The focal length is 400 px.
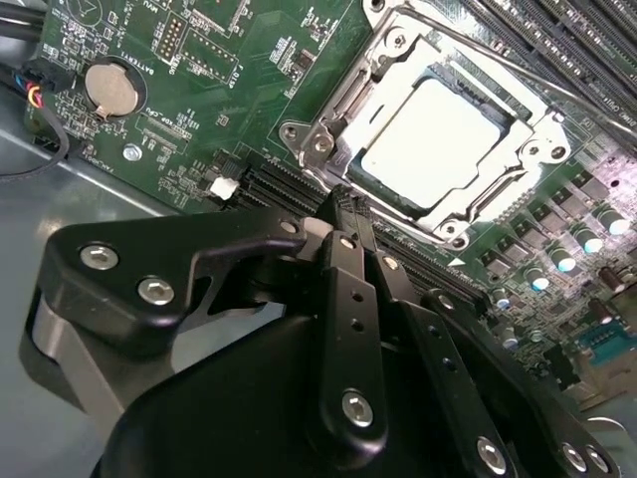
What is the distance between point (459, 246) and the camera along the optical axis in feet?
0.62

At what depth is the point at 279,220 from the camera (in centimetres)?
11.1

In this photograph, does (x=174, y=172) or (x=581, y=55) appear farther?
(x=174, y=172)

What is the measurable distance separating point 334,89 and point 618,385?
0.681 feet

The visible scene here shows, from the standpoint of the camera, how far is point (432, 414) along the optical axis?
7.3 centimetres

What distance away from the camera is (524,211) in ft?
0.58

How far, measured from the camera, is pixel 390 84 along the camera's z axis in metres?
0.14

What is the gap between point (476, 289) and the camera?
20.2 centimetres

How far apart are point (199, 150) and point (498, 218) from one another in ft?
0.45

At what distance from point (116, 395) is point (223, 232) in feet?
0.14

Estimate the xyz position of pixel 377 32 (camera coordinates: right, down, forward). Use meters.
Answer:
(0.021, -0.070, 0.134)

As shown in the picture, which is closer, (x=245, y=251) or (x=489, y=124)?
(x=245, y=251)

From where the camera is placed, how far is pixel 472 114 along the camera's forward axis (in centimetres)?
14.5

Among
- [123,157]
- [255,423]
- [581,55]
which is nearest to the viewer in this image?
[255,423]

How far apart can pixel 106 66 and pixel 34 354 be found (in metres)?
0.11

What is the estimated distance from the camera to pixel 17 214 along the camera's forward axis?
14.5 centimetres

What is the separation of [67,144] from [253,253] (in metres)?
0.11

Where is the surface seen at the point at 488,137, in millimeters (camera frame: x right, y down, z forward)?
(66, -38, 150)

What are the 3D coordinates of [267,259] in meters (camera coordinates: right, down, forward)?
(-0.013, 0.006, 0.106)

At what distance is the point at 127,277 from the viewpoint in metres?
0.07

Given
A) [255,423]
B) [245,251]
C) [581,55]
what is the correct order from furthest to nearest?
[581,55], [245,251], [255,423]

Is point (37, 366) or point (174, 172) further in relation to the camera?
point (174, 172)
